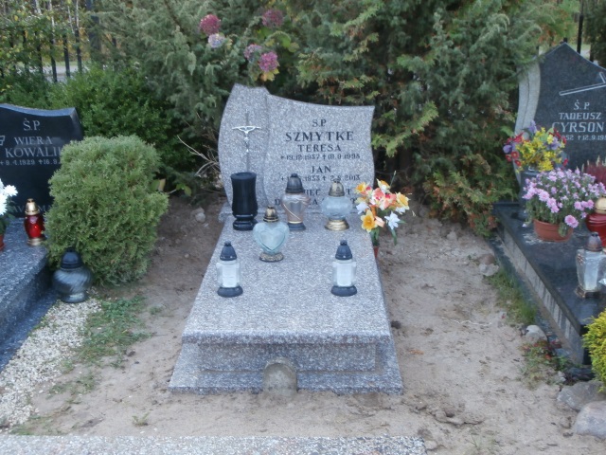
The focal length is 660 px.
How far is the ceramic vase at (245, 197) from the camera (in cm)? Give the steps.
Edge pixels: (243, 171), (245, 230)
True size ≈ 31.0 cm
Size in the image = √((245 − 243)² + (230 − 171)²) = 59 px
Depth = focal length × true size ÷ size in the image = 660 × 31.0 ÷ 59 = 346.8 cm
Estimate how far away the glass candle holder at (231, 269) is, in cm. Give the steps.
Edge pixels: (229, 241), (229, 297)
True size ≈ 23.6 cm
Size in the image = 297 − 241 = 56 px
Depth = focal length × true size ÷ size in the image = 660 × 23.6 ÷ 56 = 278.1 cm
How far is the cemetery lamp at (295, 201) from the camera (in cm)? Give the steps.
Edge pixels: (298, 175), (291, 230)
True size ≈ 29.6 cm
Size in the image = √((298 − 291)² + (230 − 175)²) = 55 px
Depth = focal length × true size ÷ size in the image = 660 × 29.6 ÷ 55 = 355.2 cm
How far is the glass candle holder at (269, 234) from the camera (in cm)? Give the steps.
Edge pixels: (273, 207), (263, 261)
True size ≈ 26.0 cm
Size in the image = √((273 − 263)² + (261 − 207)²) = 55 px
Depth = focal length × true size ÷ size in the image = 660 × 26.0 ÷ 55 = 312.0 cm
